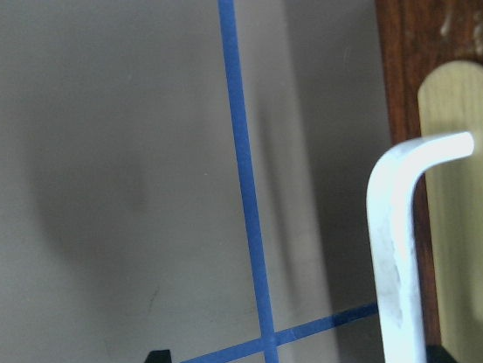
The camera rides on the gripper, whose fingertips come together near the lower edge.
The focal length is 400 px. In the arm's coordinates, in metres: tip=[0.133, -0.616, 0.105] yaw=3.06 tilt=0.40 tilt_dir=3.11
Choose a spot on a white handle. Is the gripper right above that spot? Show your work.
White handle: pixel (394, 262)
Where the gripper would land: (214, 287)
Error right in the image ≈ 0.020 m
Error up in the image ≈ 0.043 m
Image right, in the arm's axes = (cos(yaw), sin(yaw)) = (cos(3.06), sin(3.06)) = (-0.997, 0.082)
Image up, in the arm's axes = (-sin(yaw), cos(yaw)) = (-0.082, -0.997)
Move = error right × image right + error up × image up = 0.020 × (-0.997, 0.082) + 0.043 × (-0.082, -0.997) = (-0.023, -0.041) m
Target = tip + move = (0.133, -0.616) + (-0.023, -0.041) = (0.110, -0.657) m
Distance to move = √((-0.023)² + (-0.041)²) = 0.047 m
Lined up (within 0.02 m)? 0.047 ≥ 0.02, so no
